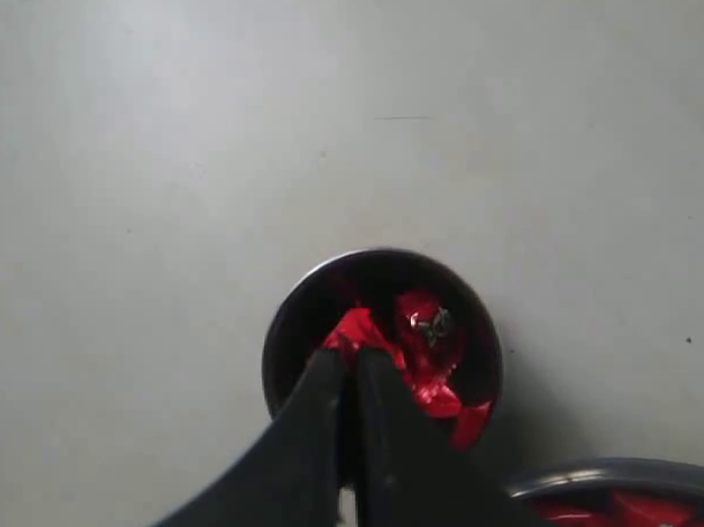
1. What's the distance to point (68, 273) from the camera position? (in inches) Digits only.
10.0
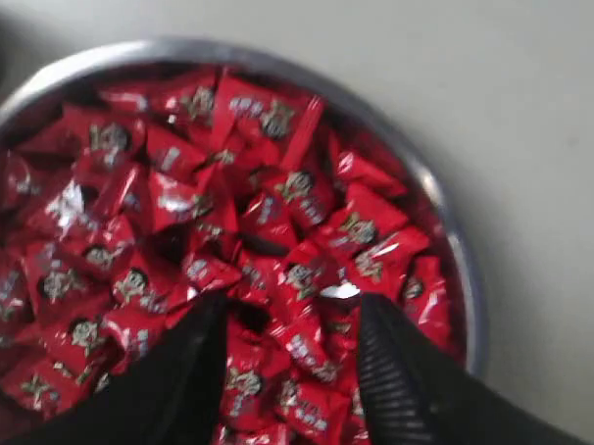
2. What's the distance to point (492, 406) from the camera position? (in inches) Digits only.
2.9
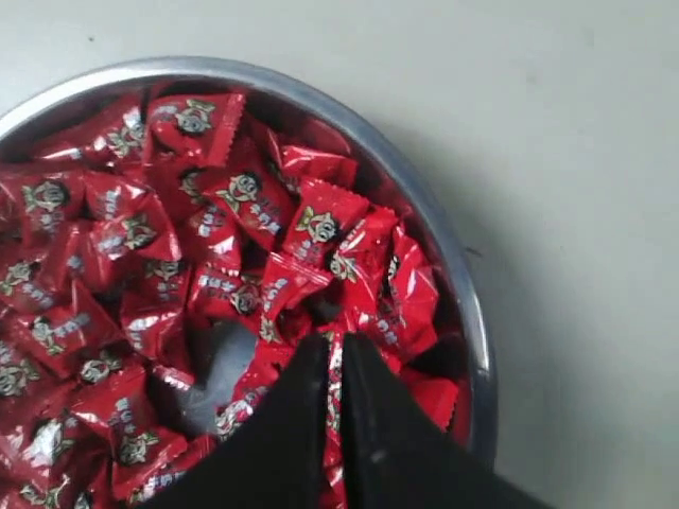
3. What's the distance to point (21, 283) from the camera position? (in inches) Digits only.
8.3
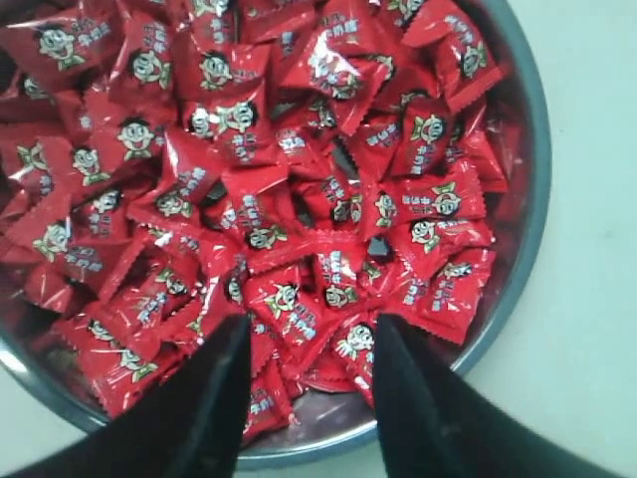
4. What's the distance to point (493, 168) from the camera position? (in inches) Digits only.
8.4
